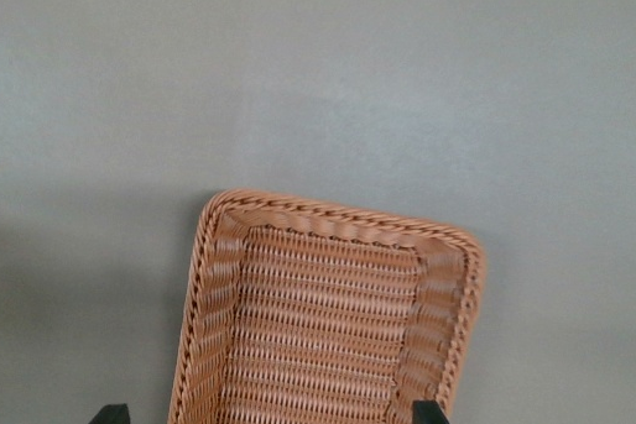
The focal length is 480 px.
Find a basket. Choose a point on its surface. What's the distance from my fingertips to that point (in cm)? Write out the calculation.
Where the fingertips would meet: at (272, 411), depth ≈ 16.4 cm
Basket: at (329, 318), depth ≈ 46.7 cm
Ahead = object depth - fingertip depth = 46.7 - 16.4 = 30.3 cm
Right of the fingertips ≈ 3.6 cm
Down from the fingertips ≈ 2.0 cm
Total distance = √(ahead² + right² + down²) = √(30.3² + 3.6² + 2.0²) = 30.6 cm
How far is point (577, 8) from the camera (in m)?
0.434
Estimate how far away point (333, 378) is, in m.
0.476
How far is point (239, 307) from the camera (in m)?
0.463
